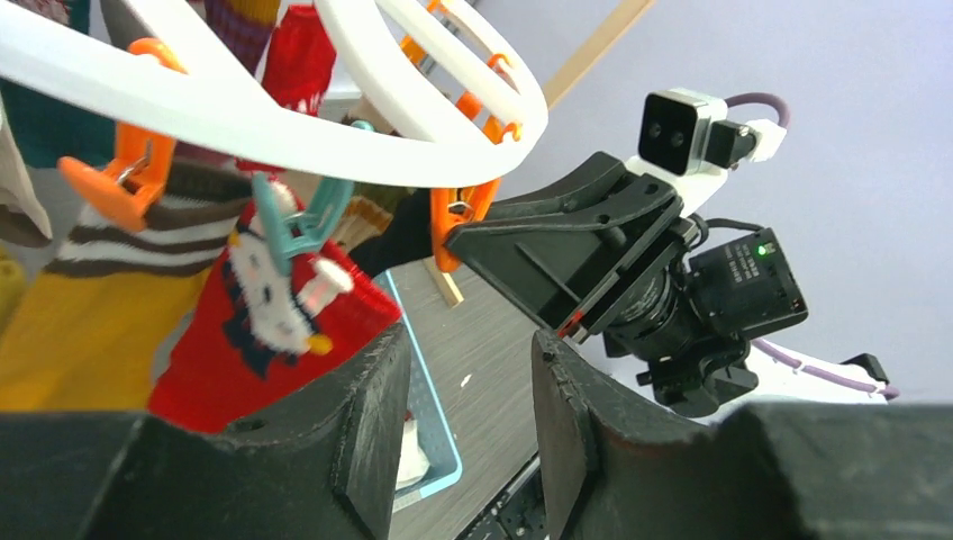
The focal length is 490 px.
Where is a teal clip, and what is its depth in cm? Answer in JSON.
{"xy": [299, 231], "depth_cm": 17.4}
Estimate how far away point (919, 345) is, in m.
0.625
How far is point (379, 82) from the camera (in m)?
0.179
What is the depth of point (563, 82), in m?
0.583
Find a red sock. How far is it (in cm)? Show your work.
Location: (302, 55)
Opposite edges: (269, 49), (333, 65)
Span in the image = sqrt((333 - 269)^2 + (65 - 49)^2) = 66 px
Real span: about 5.4 cm
Depth = focal length * real span / span in the image = 490 * 5.4 / 66 = 40.1 cm
